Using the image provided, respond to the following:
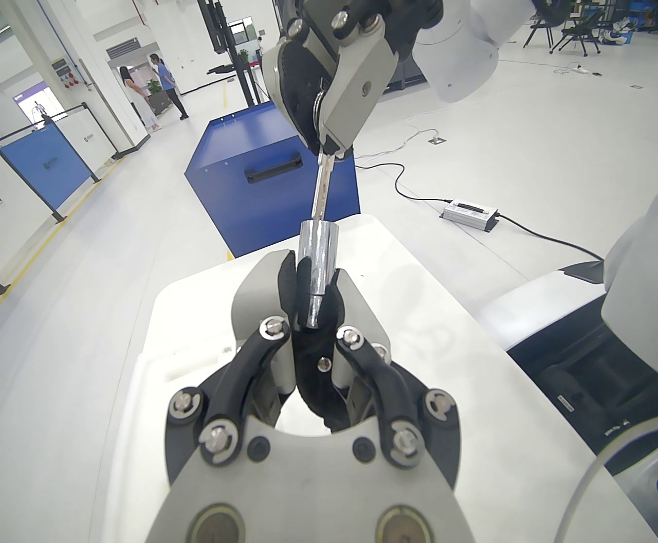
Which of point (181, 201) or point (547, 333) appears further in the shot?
point (181, 201)

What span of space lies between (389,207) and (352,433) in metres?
1.79

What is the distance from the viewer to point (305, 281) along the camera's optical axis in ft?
0.37

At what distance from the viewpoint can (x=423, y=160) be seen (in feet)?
6.74

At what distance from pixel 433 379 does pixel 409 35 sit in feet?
1.20

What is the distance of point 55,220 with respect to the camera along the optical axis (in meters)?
3.15

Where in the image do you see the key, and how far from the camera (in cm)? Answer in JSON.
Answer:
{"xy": [322, 187], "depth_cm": 12.1}

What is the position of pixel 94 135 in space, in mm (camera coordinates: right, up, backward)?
(-4164, 2662, -4340)

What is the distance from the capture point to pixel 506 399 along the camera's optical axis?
29.9 cm

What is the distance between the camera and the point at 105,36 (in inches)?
175.44

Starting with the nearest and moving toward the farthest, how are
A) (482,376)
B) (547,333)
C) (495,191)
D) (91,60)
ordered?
(482,376) < (547,333) < (495,191) < (91,60)

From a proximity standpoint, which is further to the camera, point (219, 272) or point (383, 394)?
point (219, 272)

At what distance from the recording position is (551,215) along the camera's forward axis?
1313 mm

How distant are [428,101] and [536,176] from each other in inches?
84.44

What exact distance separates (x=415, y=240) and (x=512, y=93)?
2.86m

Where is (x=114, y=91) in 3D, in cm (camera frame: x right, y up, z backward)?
(-393.5, 363.0, -445.6)

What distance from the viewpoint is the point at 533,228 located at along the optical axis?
1.28 metres

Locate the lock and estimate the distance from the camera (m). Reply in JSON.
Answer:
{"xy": [318, 252], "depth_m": 0.119}

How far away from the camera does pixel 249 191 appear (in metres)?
0.62
